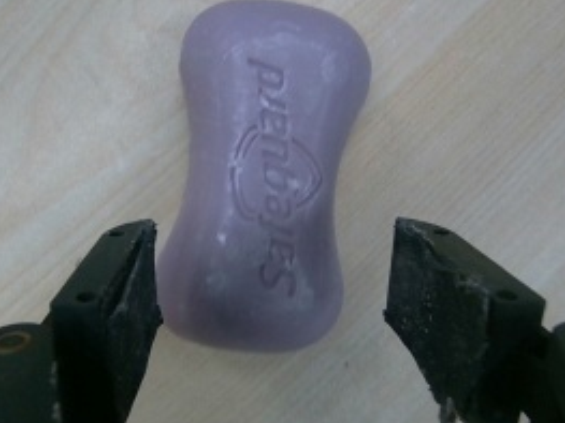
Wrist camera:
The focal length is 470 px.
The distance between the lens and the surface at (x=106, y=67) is 5.4 inches.
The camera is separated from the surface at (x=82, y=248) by 5.4 inches.
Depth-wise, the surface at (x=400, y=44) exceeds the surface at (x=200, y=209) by 1.6 inches.
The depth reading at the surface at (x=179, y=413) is 5.7 inches.
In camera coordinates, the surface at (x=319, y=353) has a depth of 6.0 inches.
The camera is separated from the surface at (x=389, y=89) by 6.1 inches.
